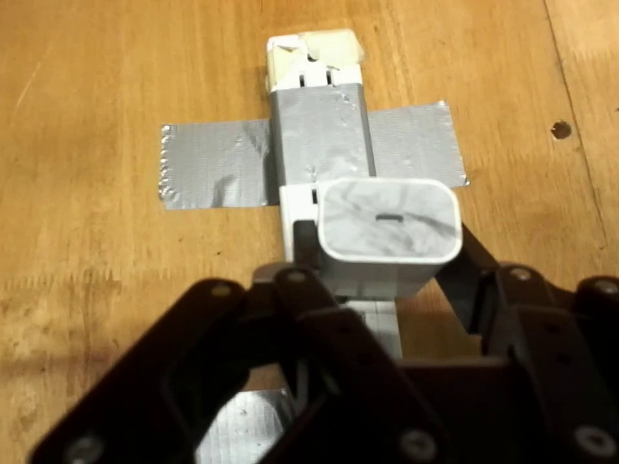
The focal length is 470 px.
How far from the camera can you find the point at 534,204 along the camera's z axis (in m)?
0.24

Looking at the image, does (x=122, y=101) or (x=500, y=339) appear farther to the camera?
(x=122, y=101)

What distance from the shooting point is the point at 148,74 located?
0.860 ft

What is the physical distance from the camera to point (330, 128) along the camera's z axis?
0.22 metres

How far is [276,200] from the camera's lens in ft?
0.79

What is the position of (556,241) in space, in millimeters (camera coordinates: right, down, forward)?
(120, 5, 232)

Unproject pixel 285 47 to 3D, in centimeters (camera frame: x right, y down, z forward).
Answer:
(-1.2, -9.0, 23.1)

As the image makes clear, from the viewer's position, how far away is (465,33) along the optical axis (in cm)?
26.5

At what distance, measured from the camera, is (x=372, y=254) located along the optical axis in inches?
5.56

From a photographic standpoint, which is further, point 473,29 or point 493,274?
point 473,29

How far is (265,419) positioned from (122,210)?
0.413ft

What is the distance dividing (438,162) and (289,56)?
0.09 m

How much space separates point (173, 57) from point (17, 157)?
0.328ft

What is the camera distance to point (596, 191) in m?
0.24

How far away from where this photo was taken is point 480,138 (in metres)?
0.25

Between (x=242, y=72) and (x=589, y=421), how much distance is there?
0.777ft

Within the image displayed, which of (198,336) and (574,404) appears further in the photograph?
(198,336)

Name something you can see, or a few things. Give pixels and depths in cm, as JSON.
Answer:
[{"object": "adapter", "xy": [347, 75], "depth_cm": 22.6}]
